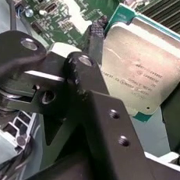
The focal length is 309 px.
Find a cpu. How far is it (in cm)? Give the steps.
Position in the image: (142, 72)
Edge pixels: (103, 44), (175, 86)
Size in the image = √((175 − 103)² + (86 − 44)²) = 83 px
Actual size ≈ 4.1 cm
Distance = focal length × actual size ÷ size in the image = 309 × 4.1 ÷ 83 = 15.3 cm
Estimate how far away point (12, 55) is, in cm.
9.8
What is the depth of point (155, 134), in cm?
23.5
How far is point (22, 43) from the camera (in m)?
0.106
